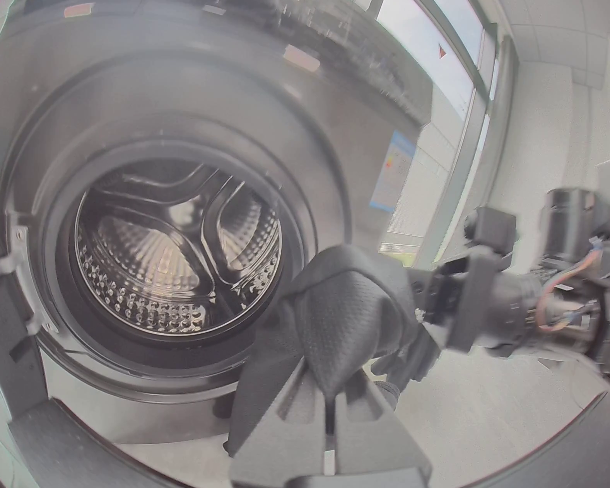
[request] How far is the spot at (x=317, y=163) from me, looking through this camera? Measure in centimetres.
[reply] 21.1
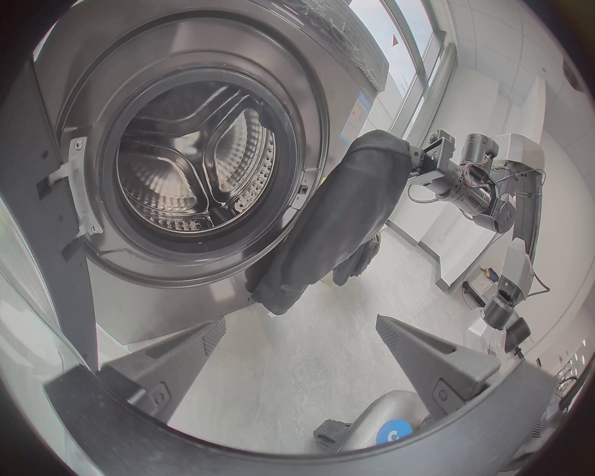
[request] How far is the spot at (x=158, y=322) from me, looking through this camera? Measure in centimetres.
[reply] 30.0
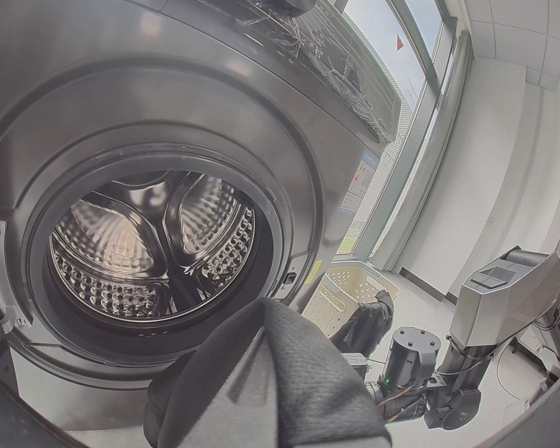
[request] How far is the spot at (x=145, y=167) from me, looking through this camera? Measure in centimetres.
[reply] 14.8
